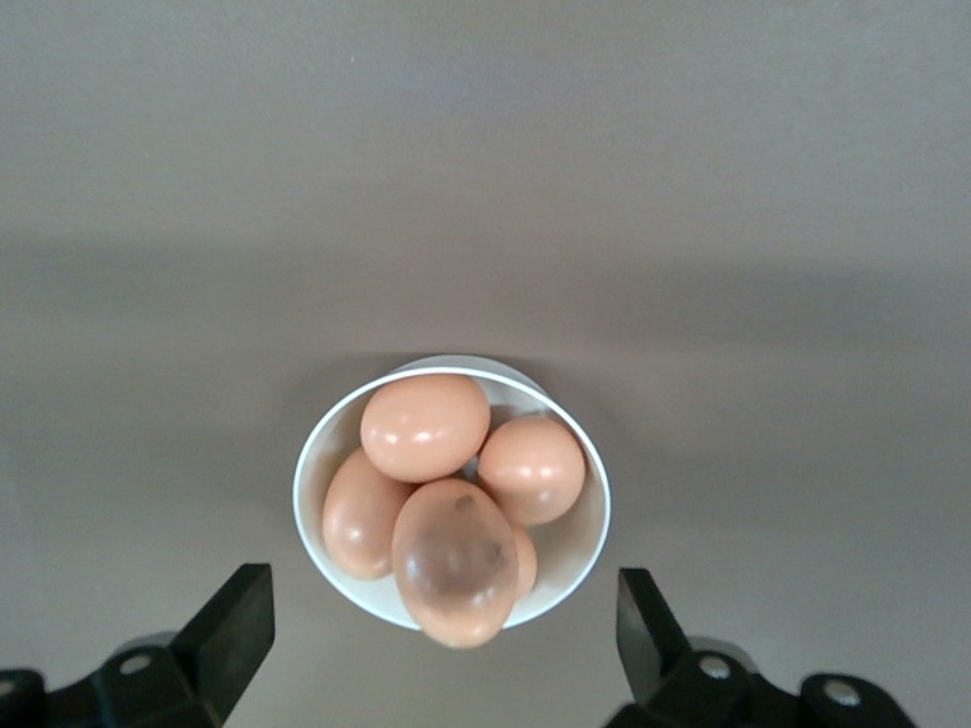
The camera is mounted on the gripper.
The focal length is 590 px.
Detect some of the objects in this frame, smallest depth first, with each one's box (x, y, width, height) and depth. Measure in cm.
brown egg: [393, 479, 126, 169]; 18.6 cm
brown egg: [360, 375, 130, 107]; 20.5 cm
brown egg: [478, 416, 108, 109]; 21.2 cm
brown egg: [322, 449, 94, 130]; 21.8 cm
brown egg: [513, 525, 26, 74]; 22.9 cm
white bowl: [293, 355, 317, 274]; 23.5 cm

